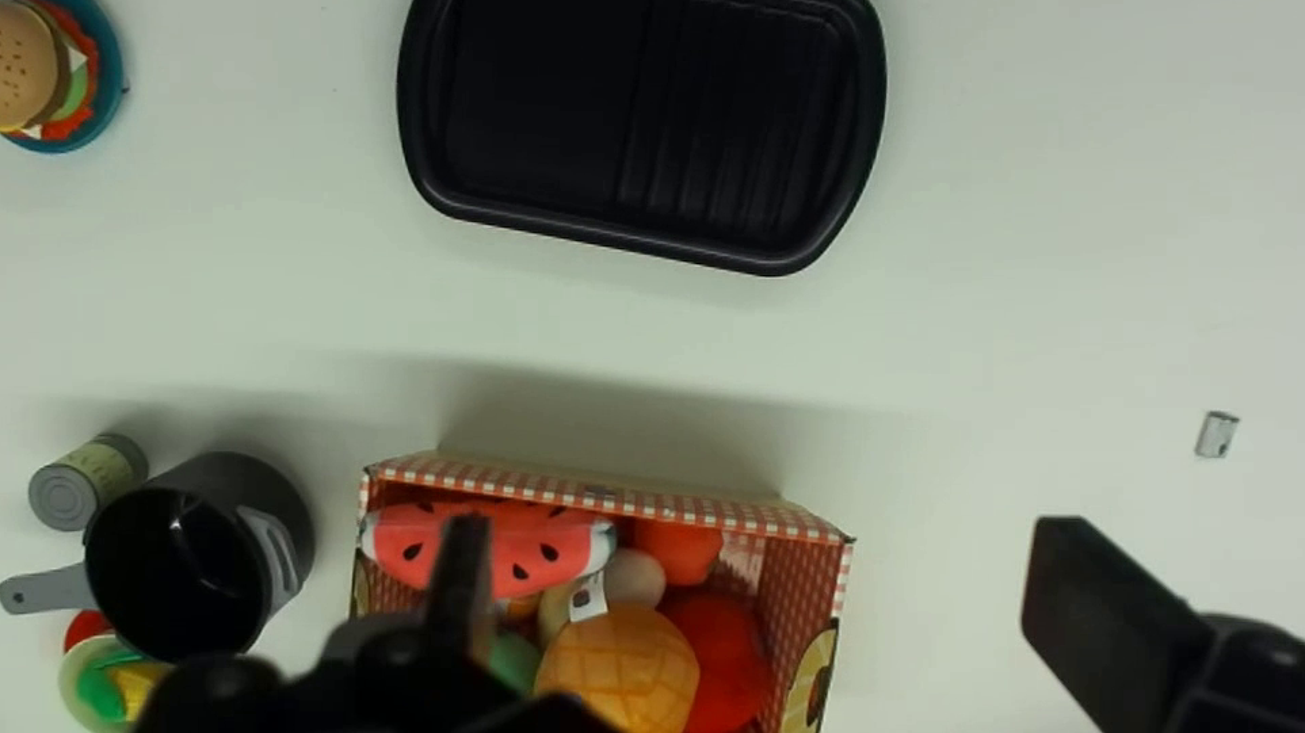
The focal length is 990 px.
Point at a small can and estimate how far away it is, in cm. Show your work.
Location: (99, 470)
Opposite edges: (38, 518), (132, 442)
Size in the image = sqrt((132 - 38)^2 + (518 - 442)^2) = 121 px
Actual size ≈ 6.9 cm
Distance from the camera = focal length * actual size / size in the image = 990 * 6.9 / 121 = 56.5 cm
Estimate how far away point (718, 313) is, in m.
0.580
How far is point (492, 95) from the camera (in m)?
0.553
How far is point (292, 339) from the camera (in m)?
0.606
